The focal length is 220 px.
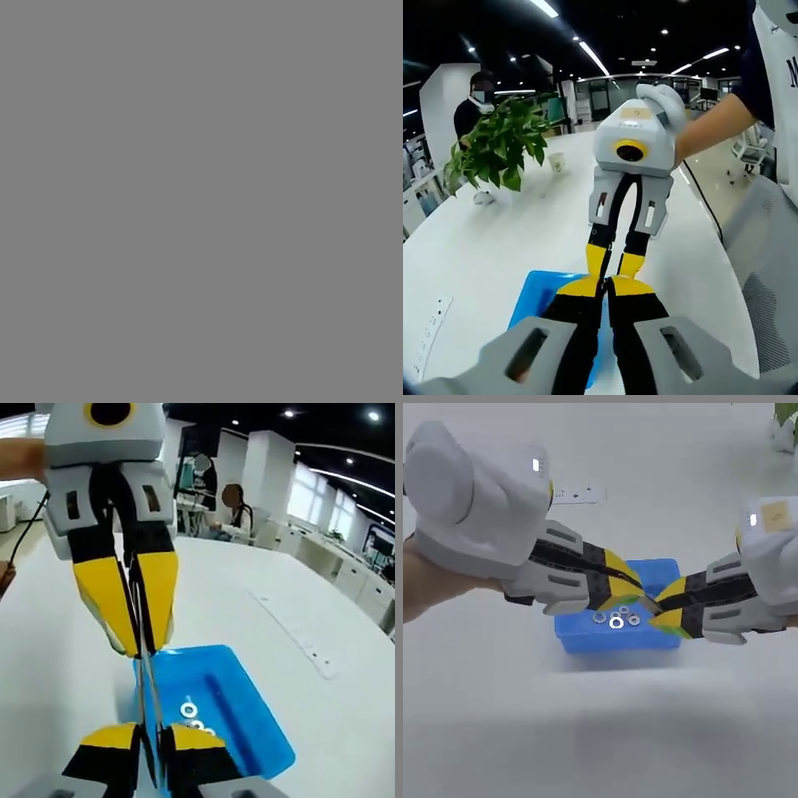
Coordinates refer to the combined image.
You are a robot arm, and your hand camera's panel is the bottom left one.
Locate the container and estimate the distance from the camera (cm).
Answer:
(259, 736), 20.3 cm

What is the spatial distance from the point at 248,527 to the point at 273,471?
2426 millimetres

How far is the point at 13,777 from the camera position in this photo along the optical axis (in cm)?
10.1

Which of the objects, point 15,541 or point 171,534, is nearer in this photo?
point 171,534

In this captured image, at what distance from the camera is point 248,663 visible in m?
0.339

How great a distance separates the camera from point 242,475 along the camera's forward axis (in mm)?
4236

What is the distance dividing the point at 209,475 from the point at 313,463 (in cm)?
412.5

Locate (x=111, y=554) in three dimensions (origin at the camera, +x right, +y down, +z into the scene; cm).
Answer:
(-4.0, -2.2, 9.8)

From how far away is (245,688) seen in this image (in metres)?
0.236

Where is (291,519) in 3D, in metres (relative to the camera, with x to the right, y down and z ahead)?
(2.292, -1.921, 4.737)

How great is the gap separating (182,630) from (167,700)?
145 mm

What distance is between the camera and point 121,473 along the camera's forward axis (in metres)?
0.125

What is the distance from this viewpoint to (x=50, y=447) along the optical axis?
0.296ft

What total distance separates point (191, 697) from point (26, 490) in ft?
15.108

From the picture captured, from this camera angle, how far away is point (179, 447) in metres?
1.791

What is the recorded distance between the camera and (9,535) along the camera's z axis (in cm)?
262.9

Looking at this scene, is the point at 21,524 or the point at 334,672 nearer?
the point at 334,672

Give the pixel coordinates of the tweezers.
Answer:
(145,683)

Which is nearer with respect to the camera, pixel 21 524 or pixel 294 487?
pixel 21 524
